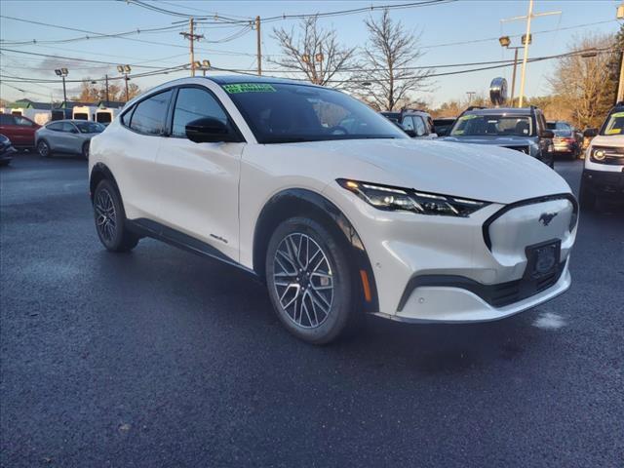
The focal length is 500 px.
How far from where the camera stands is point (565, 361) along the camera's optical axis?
2994mm

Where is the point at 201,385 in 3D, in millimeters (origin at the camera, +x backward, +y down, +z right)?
(-2725, 832, -607)

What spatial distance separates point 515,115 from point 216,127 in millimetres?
7806

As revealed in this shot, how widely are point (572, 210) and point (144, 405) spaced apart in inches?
111

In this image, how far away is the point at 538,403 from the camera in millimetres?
2539

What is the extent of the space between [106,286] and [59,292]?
373 millimetres

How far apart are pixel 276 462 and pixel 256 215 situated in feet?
5.47

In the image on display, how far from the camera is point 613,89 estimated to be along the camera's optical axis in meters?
41.1

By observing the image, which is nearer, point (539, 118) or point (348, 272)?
point (348, 272)

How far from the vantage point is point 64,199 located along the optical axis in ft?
32.6

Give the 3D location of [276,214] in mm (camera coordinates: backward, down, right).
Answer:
(-3232, -124, -232)

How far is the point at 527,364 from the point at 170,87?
362 centimetres

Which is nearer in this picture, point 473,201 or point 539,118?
point 473,201

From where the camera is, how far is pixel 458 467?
2053 millimetres

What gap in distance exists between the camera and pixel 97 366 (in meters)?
2.94

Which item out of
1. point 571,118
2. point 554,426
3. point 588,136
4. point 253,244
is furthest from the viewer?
point 571,118

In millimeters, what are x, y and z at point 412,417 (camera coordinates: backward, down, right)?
(-2408, 891, 489)

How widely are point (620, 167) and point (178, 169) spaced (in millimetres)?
6629

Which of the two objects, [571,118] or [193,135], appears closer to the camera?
[193,135]

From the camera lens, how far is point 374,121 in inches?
171

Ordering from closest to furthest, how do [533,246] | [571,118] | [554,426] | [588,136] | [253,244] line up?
[554,426] < [533,246] < [253,244] < [588,136] < [571,118]

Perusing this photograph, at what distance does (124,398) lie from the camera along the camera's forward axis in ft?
8.49

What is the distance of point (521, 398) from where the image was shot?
258 centimetres
